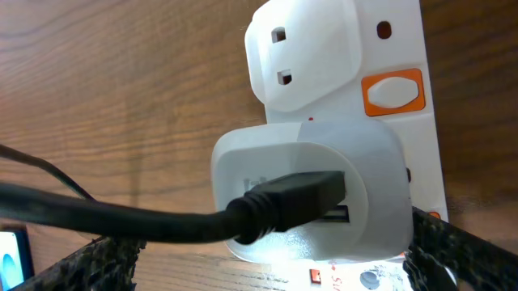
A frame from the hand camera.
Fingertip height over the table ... 5 centimeters
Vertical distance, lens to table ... 13 centimeters
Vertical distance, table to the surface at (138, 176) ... 0 centimeters
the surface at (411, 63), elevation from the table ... 2 centimeters
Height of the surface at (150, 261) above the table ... 0 centimeters
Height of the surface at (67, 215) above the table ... 11 centimeters
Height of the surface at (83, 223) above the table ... 11 centimeters
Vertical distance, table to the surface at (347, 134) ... 5 centimeters
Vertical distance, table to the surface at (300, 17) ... 3 centimeters
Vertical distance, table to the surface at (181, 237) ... 11 centimeters
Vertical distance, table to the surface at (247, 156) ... 6 centimeters
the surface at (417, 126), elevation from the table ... 2 centimeters
